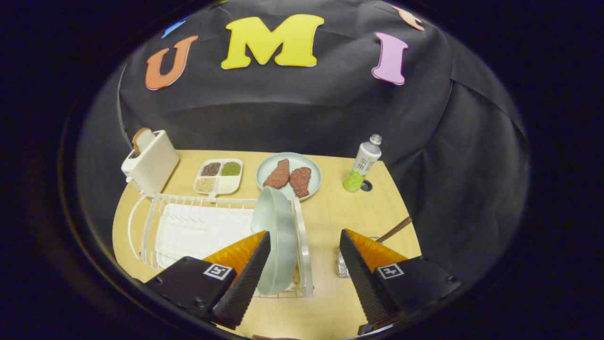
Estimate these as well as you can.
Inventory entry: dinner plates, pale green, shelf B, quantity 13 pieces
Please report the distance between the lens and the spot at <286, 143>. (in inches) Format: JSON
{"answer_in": 24.9}

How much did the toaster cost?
The photo can't tell us.

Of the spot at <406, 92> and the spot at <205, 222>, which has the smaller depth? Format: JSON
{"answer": "spot at <205, 222>"}

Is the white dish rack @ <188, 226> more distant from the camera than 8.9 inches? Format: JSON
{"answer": true}

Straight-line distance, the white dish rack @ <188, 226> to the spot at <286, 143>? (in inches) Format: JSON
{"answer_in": 20.4}

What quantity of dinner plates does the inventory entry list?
13 pieces

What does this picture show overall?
A gripper is over a light wooden table holding a dish rack, a toaster, a plate of brown meat-like pieces, a sectioned dish and a bottle, with colorful letters on a dark cloth behind.

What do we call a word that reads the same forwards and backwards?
A palindrome

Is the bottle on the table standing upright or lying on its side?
Standing upright

